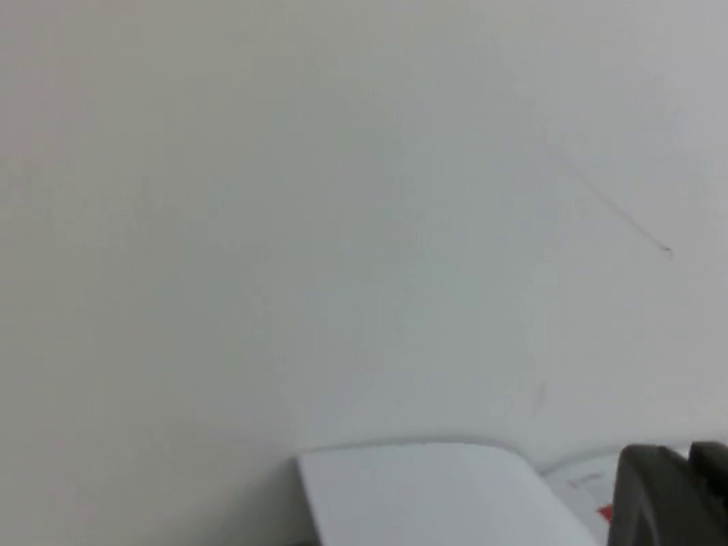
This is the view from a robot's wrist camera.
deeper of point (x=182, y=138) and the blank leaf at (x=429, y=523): blank leaf at (x=429, y=523)
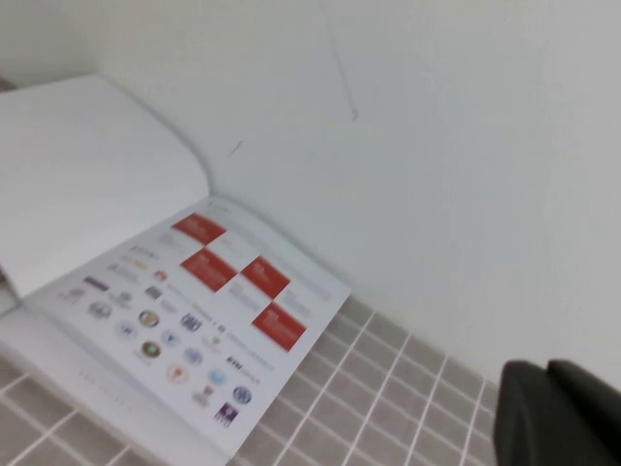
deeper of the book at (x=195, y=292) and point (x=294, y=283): point (x=294, y=283)
